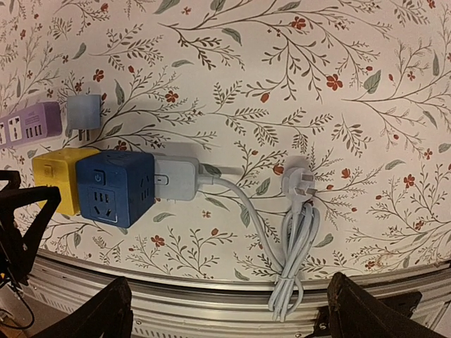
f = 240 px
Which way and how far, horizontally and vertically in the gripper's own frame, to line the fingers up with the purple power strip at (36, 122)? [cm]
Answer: 25.3 cm left, 3.8 cm up
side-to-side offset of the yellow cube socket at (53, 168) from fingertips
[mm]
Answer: 172 mm left
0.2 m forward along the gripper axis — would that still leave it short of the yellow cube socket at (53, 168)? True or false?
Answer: false
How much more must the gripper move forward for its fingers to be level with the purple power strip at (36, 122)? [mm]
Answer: roughly 189 mm
